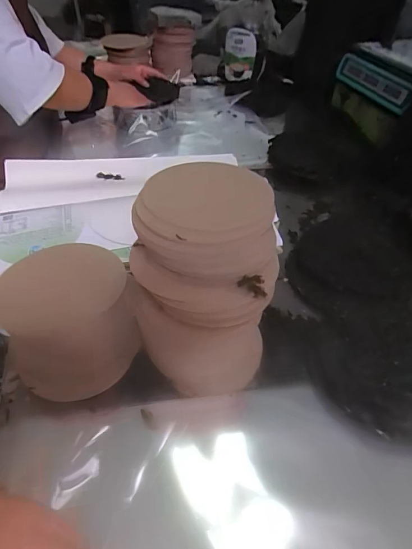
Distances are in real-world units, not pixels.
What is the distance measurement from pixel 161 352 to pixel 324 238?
0.368m

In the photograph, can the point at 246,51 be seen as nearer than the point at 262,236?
No

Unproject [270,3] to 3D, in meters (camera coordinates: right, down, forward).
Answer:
(0.279, -1.167, 1.579)

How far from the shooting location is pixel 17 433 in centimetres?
42.2

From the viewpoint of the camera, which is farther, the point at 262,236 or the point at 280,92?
the point at 280,92

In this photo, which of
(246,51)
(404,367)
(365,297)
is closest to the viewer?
(404,367)

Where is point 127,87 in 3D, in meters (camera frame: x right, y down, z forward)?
(-0.188, -0.447, 0.876)

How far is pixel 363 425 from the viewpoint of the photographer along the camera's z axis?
1.360 ft

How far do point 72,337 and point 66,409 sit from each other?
96 millimetres

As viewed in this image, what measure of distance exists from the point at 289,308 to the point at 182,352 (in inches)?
8.72

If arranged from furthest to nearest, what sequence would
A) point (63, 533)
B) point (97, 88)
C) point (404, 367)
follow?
1. point (97, 88)
2. point (404, 367)
3. point (63, 533)

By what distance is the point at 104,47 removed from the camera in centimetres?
113.3

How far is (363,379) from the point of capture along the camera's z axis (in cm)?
45.3

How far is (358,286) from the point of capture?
566 millimetres

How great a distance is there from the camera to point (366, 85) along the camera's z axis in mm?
967

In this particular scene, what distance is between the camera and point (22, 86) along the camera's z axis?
25.25 inches

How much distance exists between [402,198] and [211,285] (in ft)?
2.018

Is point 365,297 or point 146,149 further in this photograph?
point 146,149

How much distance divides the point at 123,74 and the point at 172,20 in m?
0.301

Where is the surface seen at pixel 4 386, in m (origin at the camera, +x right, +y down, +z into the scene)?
(-0.250, 0.139, 0.455)

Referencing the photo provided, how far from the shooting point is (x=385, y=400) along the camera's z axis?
1.423 ft

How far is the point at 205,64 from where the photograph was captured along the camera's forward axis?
1.363 metres

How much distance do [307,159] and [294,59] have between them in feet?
1.639
